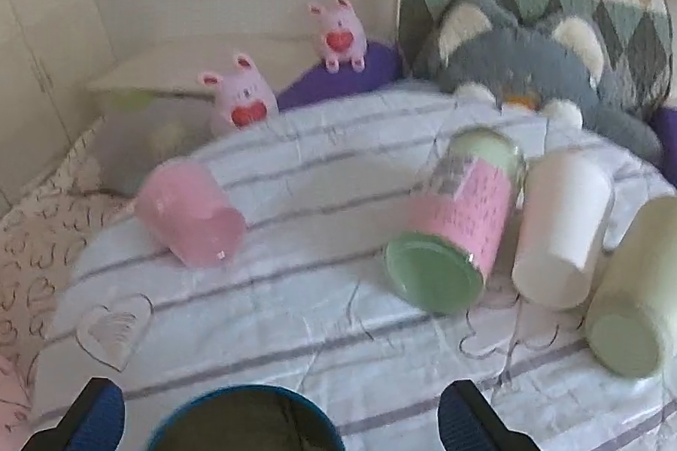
Does the pink cup at (192, 221) fail to be nearer the lens than the pale green cup at (653, 287)?
yes
For the longest reach from an image edge to the pink cup at (192, 221), should the arm enter from the left or right edge?
right
Should the camera pan left to bring the green-lidded jar to the centre of the shot?
no
If the arm adds an item to the left end of the row formed by the pale green cup at (653, 287) and the pink cup at (192, 221), which one does it go next to, the pale green cup at (653, 287) or the pink cup at (192, 221)?
the pink cup
A card covers exactly one half of the image, right or left. Which half must it be if the green-lidded jar is showing?
left
From which side should air be blown at the white cup at (563, 238) to move it toward the photo's middle, right or left?
right
